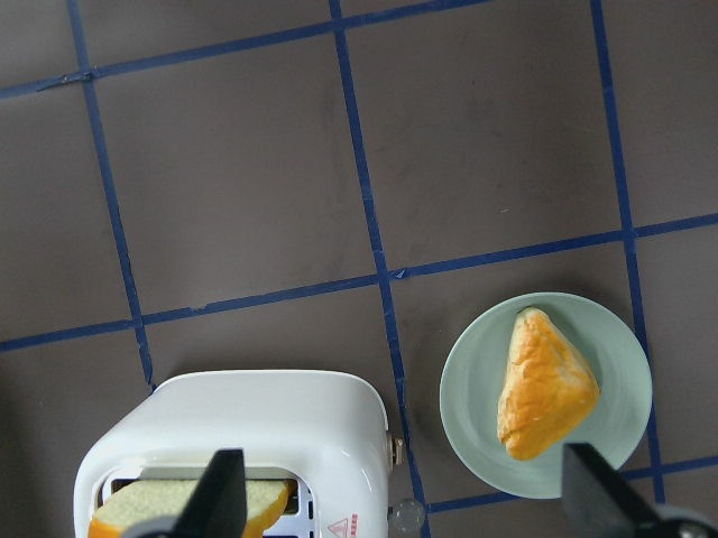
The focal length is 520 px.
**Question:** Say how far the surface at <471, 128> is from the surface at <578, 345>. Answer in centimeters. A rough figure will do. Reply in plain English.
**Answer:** My estimate is 23 cm.

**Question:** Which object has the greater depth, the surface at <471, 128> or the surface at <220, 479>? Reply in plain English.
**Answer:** That would be the surface at <471, 128>.

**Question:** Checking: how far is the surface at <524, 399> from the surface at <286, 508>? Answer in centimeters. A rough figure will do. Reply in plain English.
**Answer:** Roughly 23 cm.

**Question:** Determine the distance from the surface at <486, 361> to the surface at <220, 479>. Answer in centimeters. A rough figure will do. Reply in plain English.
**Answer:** Close to 41 cm.

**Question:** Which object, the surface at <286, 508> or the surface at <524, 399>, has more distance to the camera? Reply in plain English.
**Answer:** That would be the surface at <524, 399>.

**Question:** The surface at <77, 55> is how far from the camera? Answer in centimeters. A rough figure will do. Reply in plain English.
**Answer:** 49 cm.

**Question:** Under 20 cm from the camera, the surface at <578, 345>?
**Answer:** no

